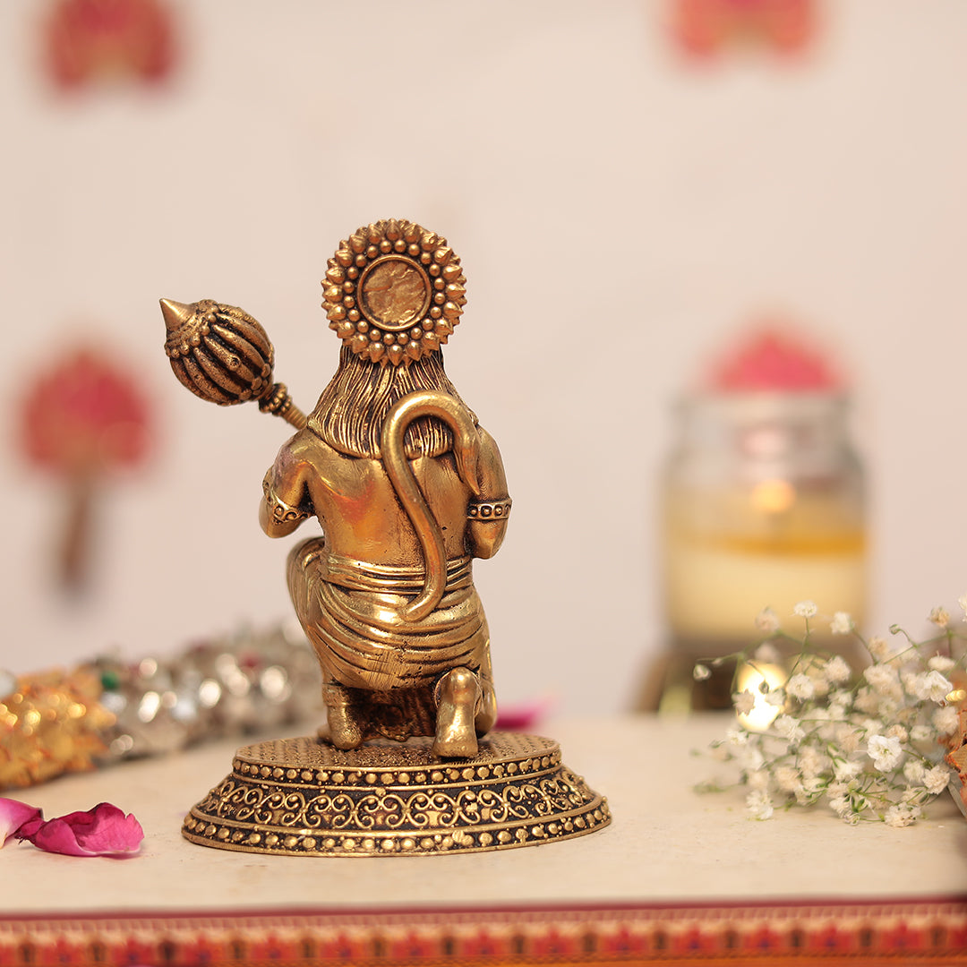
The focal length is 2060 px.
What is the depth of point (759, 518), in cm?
62.1
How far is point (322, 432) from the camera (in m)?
0.41
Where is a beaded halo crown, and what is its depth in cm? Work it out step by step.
Pixel: (394, 292)
Endpoints: (366, 358), (419, 226)
Apparent span = sqrt((419 - 366)^2 + (358 - 226)^2) = 142 px
True span ≈ 2.8 cm
Depth = focal length * true span / apparent span = 2060 * 2.8 / 142 = 40.6 cm
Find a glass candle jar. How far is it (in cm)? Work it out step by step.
Pixel: (756, 528)
Endpoints: (694, 705), (801, 395)
Apparent span = sqrt((801 - 694)^2 + (705 - 395)^2) = 328 px
True span ≈ 9.9 cm
Depth = focal length * true span / apparent span = 2060 * 9.9 / 328 = 62.2 cm
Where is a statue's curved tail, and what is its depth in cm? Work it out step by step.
Pixel: (413, 491)
Endpoints: (423, 618), (428, 389)
Apparent span = sqrt((428 - 423)^2 + (618 - 389)^2) = 229 px
True span ≈ 4.5 cm
Depth = focal length * true span / apparent span = 2060 * 4.5 / 229 = 40.5 cm
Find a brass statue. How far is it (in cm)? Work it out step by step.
Pixel: (379, 563)
Endpoints: (340, 243), (418, 848)
Apparent span = sqrt((418 - 340)^2 + (848 - 243)^2) = 610 px
True span ≈ 12.1 cm
Depth = focal length * true span / apparent span = 2060 * 12.1 / 610 = 40.9 cm
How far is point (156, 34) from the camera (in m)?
0.77
